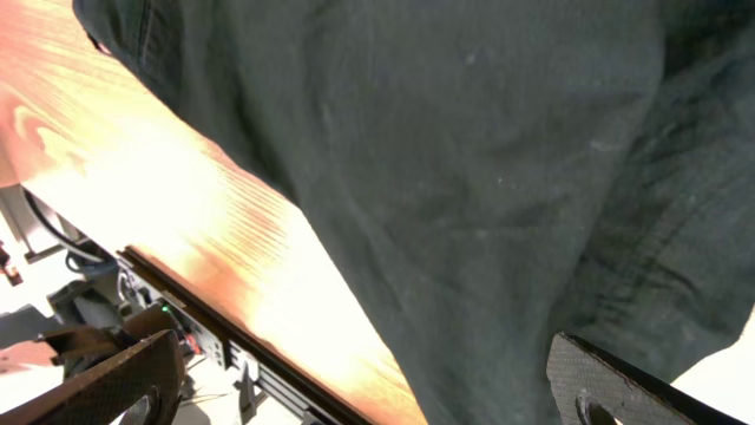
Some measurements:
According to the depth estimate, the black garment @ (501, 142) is 18 cm from the camera.
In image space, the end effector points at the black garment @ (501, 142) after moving up.
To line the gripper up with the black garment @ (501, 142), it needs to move 6 cm right.
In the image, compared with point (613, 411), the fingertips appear higher.
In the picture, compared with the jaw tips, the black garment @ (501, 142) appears higher.
